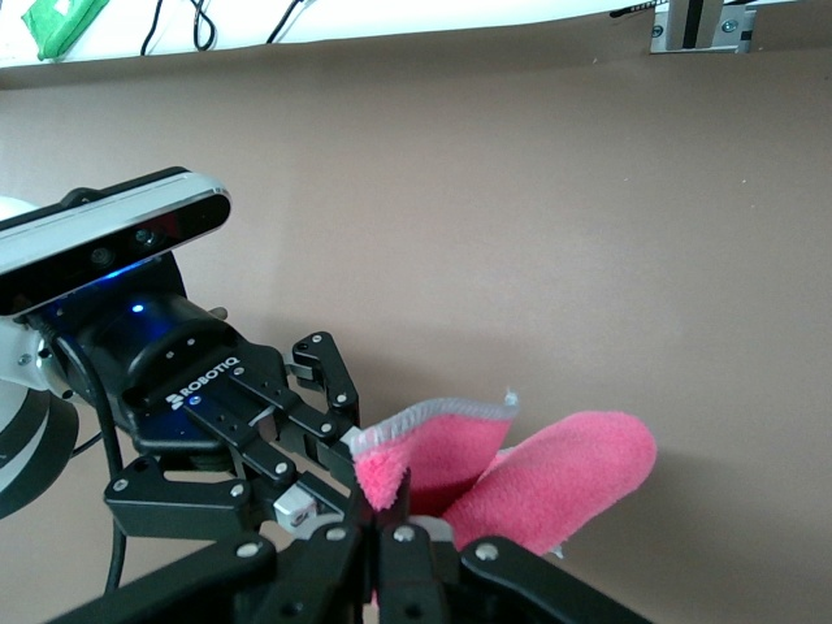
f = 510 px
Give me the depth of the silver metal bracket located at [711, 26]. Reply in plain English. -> Along the camera's viewing axis, the silver metal bracket located at [711, 26] is 17.1 inches out.
